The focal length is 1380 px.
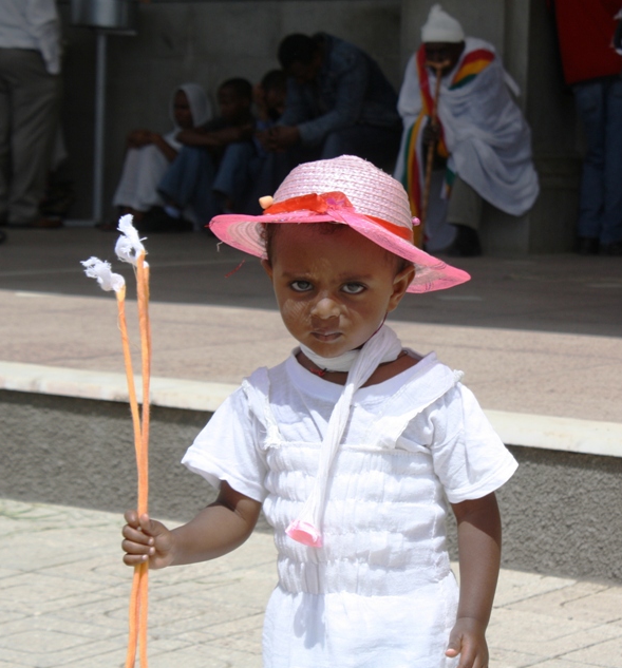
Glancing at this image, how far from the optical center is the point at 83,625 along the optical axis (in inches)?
136

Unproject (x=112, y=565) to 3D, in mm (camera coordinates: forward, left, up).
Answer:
(3988, 575, -670)

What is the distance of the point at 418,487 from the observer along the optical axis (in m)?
2.21

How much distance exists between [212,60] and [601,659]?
1018 centimetres

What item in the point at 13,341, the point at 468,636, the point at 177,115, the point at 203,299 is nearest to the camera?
the point at 468,636

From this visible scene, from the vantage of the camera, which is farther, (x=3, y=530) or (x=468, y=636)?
(x=3, y=530)

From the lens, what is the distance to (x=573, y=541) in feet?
12.4

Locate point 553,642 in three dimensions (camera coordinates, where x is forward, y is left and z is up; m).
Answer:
(3.33, -0.59, -0.75)

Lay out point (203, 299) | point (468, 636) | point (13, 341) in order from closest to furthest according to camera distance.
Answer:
point (468, 636) < point (13, 341) < point (203, 299)

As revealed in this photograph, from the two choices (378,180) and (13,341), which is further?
(13,341)

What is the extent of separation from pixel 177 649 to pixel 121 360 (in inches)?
78.6

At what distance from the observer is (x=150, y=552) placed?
2068 mm

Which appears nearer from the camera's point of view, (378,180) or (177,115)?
(378,180)

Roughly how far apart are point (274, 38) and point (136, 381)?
8.42 m

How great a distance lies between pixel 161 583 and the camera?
384 centimetres

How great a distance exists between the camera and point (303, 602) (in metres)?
2.23

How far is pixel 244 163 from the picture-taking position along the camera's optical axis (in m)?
11.6

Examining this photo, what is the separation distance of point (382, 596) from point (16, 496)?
9.00 ft

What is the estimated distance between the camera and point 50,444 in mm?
4622

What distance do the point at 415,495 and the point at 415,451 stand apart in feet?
0.24

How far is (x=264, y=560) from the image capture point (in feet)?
13.2

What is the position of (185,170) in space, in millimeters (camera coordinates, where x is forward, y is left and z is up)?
(11996, 1094, 1425)

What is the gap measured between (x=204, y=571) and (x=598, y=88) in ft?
23.3
